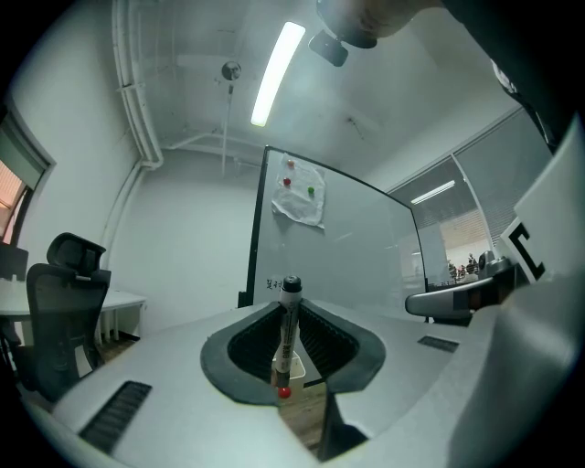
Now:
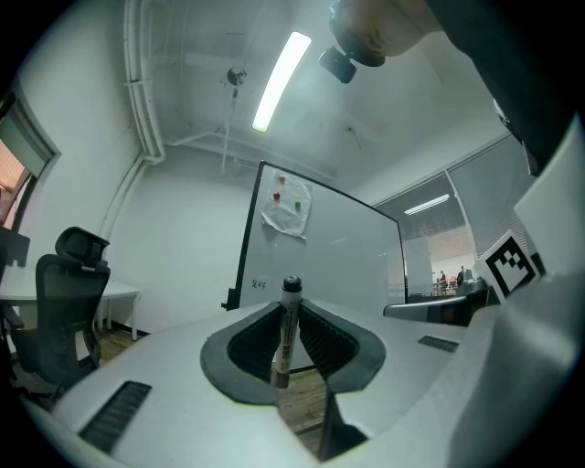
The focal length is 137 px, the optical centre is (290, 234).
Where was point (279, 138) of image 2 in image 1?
[278, 133]
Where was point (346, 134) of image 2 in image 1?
[347, 125]
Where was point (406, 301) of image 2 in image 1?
[426, 290]
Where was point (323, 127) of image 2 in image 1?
[322, 119]
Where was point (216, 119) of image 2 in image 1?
[212, 119]
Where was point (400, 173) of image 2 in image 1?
[406, 160]
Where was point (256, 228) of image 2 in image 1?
[266, 220]
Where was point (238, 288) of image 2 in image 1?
[249, 290]
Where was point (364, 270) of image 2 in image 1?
[386, 260]
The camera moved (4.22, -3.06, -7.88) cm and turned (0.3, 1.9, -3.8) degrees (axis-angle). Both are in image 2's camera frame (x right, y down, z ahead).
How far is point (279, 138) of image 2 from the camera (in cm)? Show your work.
In image 1: (278, 133)
Lens distortion: too large to triangulate
Depth by eye ≈ 226.7 cm
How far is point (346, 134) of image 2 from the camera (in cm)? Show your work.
In image 1: (347, 125)
Lens distortion: too large to triangulate
Depth by eye ≈ 212.5 cm
